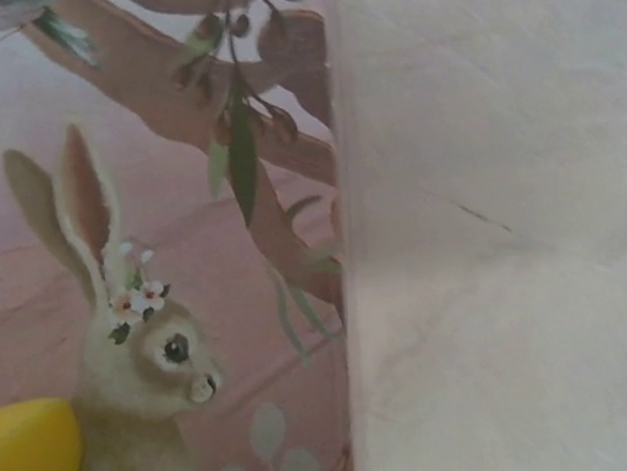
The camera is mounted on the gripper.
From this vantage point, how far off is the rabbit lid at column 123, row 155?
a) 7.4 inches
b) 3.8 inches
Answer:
b
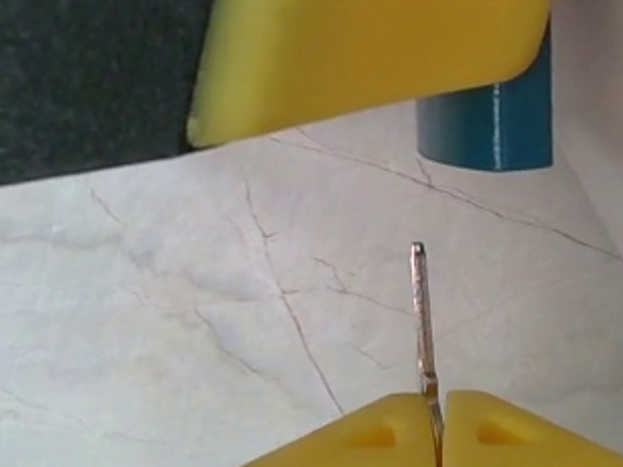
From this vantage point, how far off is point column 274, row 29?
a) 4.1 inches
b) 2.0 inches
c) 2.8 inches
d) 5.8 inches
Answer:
b
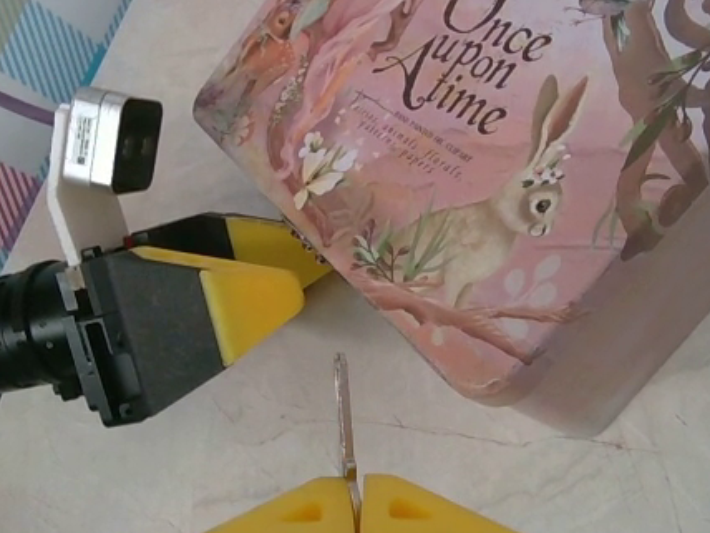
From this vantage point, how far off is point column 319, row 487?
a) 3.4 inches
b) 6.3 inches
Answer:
a
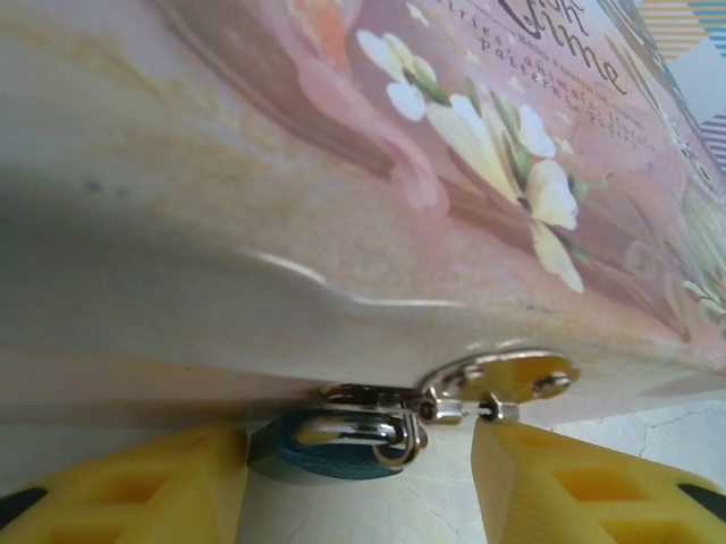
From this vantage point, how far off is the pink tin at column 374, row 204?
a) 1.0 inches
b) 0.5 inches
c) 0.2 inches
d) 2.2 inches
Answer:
d
